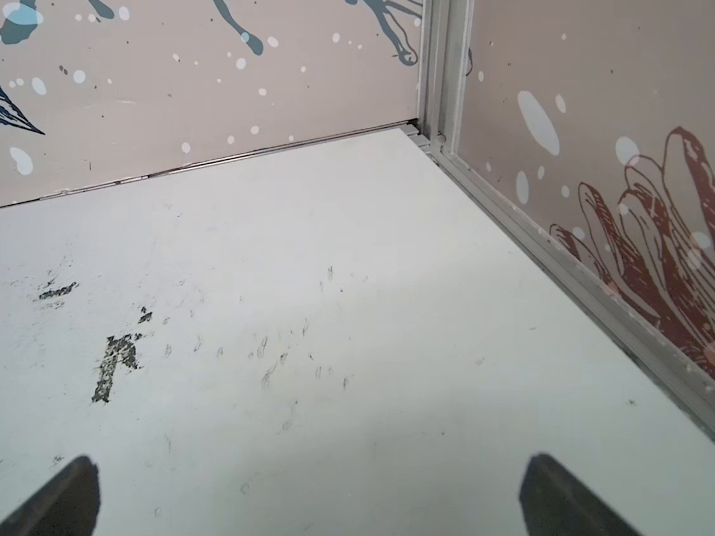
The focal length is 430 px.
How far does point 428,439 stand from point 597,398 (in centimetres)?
9.0

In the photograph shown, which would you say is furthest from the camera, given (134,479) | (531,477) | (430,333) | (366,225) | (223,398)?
(366,225)

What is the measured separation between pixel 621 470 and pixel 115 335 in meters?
0.283

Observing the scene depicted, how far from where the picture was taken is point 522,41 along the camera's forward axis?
1.227ft

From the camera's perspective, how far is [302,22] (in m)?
0.422

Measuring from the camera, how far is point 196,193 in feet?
1.263

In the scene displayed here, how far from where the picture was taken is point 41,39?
355 millimetres

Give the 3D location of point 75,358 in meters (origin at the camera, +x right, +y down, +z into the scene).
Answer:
(-0.176, 0.053, 0.255)

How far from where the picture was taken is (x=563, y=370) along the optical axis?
0.823 feet

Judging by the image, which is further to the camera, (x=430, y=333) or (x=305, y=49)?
(x=305, y=49)

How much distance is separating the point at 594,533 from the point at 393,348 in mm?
180

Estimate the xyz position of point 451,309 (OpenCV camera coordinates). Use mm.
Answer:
(57, 23, 281)

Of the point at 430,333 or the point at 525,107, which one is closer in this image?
the point at 430,333

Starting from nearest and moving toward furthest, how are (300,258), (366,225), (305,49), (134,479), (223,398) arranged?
(134,479) < (223,398) < (300,258) < (366,225) < (305,49)

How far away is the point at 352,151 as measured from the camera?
1.433ft

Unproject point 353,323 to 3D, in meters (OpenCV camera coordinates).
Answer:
(-0.004, 0.031, 0.273)

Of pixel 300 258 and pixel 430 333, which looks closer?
pixel 430 333

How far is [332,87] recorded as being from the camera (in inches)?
18.47

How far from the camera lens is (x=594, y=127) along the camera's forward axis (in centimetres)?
32.9

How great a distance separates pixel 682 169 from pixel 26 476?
39.9 centimetres

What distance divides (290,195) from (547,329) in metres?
0.224

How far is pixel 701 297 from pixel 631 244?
0.053 meters

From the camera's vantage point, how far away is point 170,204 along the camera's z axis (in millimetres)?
374
